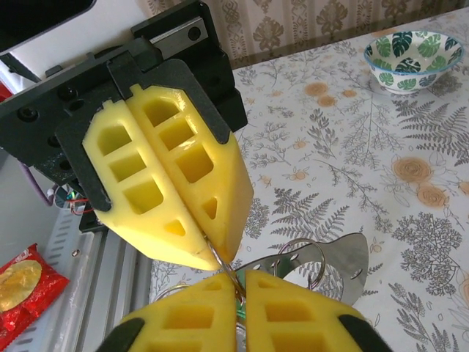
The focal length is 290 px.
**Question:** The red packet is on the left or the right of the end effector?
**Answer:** left

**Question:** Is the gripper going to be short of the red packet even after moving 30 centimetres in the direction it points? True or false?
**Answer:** false

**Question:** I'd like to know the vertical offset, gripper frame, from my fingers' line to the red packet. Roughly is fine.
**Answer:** down: 17 centimetres

